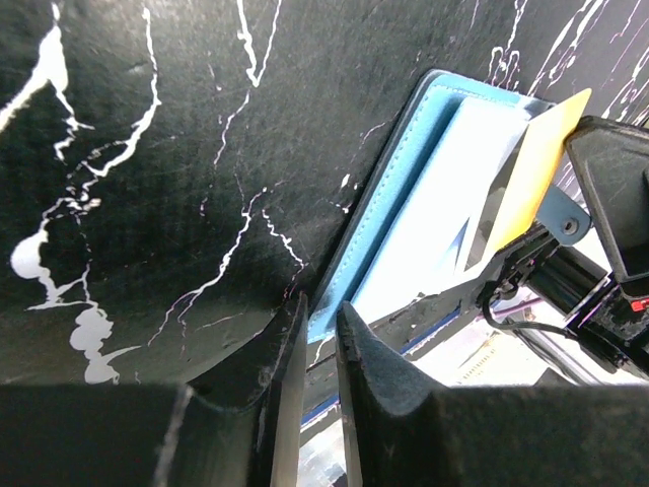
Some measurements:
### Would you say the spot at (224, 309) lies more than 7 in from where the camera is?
No.

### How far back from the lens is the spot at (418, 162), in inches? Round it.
5 in.

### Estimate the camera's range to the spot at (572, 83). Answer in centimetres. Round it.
19 cm.

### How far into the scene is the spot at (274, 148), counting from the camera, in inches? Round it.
4 in.

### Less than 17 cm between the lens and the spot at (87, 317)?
Yes.

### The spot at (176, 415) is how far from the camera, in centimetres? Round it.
3 cm.

